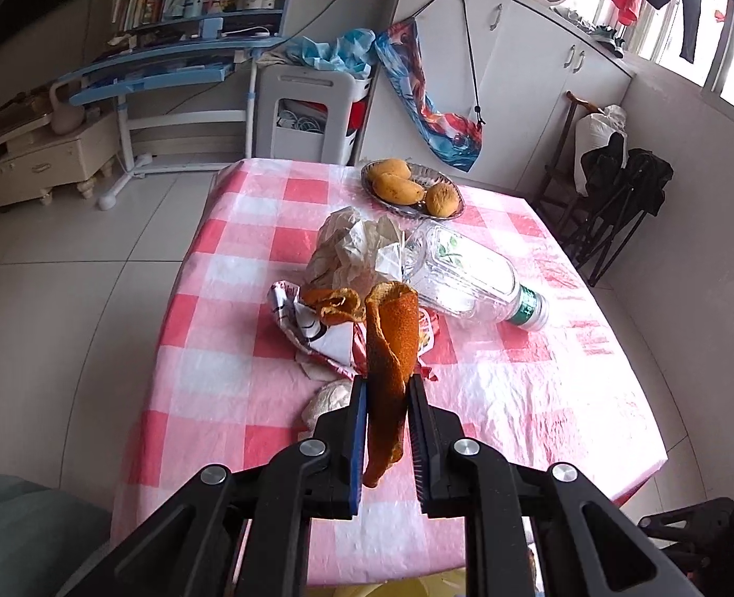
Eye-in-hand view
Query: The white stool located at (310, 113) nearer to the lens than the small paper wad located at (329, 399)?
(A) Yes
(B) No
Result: (B) No
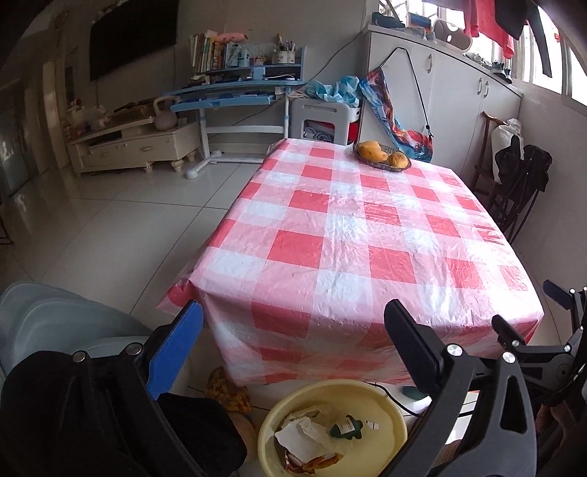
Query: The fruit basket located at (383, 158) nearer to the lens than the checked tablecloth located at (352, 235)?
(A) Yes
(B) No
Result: (B) No
